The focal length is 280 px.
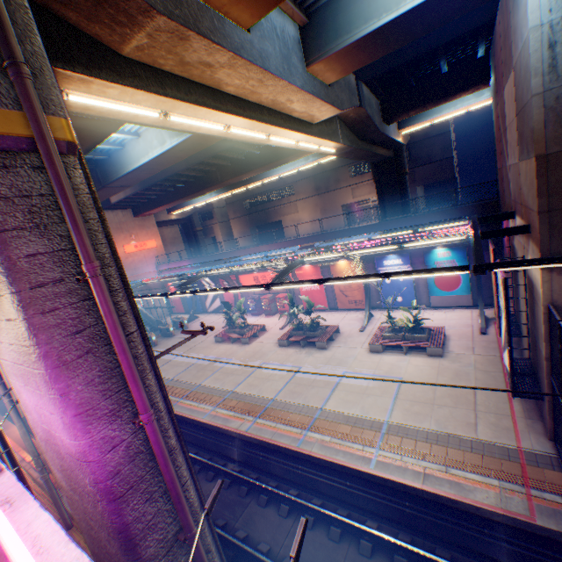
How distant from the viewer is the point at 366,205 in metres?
41.8

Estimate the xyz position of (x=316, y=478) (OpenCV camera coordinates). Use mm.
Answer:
(1380, 7651, 10906)

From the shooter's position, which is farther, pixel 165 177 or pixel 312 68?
pixel 165 177

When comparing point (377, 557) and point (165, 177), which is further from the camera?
point (165, 177)

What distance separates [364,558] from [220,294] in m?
27.7

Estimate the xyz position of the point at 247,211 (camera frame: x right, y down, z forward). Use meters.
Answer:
(-6.43, -13.28, 53.44)

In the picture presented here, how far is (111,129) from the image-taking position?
10930 millimetres

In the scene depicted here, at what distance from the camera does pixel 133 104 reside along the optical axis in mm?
6691

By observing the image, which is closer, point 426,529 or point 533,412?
point 426,529

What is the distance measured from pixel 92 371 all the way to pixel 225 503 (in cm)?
1016

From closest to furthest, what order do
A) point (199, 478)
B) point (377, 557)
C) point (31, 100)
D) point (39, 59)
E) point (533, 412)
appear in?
point (31, 100) < point (39, 59) < point (377, 557) < point (533, 412) < point (199, 478)

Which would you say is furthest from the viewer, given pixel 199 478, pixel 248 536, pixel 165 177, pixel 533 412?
pixel 165 177

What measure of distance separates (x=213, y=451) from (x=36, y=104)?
50.1 ft

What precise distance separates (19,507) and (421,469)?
34.4ft

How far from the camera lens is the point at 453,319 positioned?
1902cm

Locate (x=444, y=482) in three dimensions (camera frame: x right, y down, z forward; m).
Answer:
(5.14, 6.32, 8.81)

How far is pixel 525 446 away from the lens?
366 inches

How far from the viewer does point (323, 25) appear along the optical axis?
30.4 ft

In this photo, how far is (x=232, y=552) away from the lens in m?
9.27

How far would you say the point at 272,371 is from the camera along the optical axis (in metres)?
17.8

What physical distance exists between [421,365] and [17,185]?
16606 mm

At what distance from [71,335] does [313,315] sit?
74.8 ft

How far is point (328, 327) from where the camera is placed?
2092cm
